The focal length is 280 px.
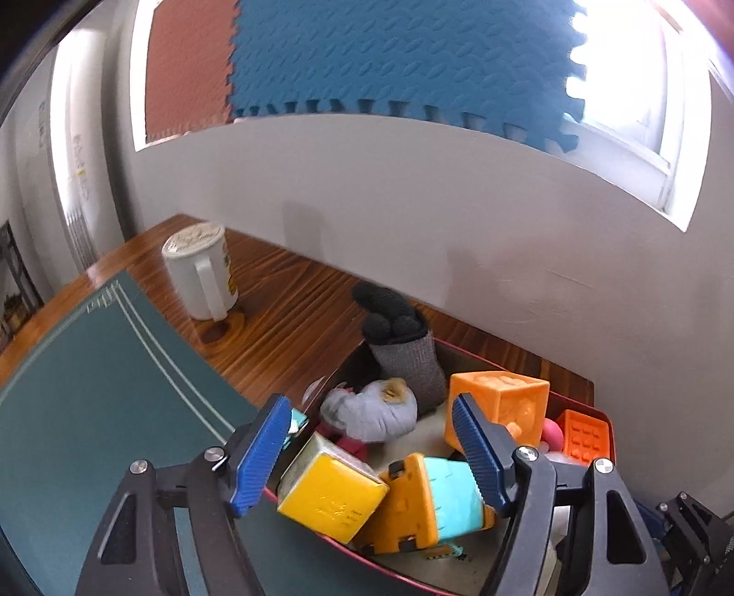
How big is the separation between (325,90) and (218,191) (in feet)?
1.072

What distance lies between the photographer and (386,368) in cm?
21.9

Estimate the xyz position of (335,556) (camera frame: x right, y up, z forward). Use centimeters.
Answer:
(-2.6, -17.1, 15.3)

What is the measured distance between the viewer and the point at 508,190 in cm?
23.1

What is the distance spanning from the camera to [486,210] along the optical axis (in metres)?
0.257

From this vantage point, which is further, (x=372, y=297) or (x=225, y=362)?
(x=225, y=362)

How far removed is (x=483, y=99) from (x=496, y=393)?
288mm

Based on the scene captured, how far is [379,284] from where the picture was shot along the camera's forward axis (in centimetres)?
39.9

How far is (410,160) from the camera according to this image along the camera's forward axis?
26.8 cm

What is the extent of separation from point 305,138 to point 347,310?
24.4 cm

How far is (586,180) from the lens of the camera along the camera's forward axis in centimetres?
17.7

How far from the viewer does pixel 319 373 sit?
11.04 inches

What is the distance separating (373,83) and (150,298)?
45.0 cm

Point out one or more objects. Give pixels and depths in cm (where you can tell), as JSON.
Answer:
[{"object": "green mat", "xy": [92, 390]}, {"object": "orange cube", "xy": [500, 404], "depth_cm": 15.4}, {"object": "red container", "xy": [604, 415], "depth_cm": 17.8}, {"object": "yellow block", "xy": [330, 491], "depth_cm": 12.7}, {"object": "wooden table", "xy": [285, 312], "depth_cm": 34.4}, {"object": "white mug", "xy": [202, 271], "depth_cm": 26.7}]

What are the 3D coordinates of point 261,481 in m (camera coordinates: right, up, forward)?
(-0.036, -0.052, 0.077)

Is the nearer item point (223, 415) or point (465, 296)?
point (223, 415)

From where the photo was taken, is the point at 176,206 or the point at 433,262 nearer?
the point at 433,262

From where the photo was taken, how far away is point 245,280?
39.2cm
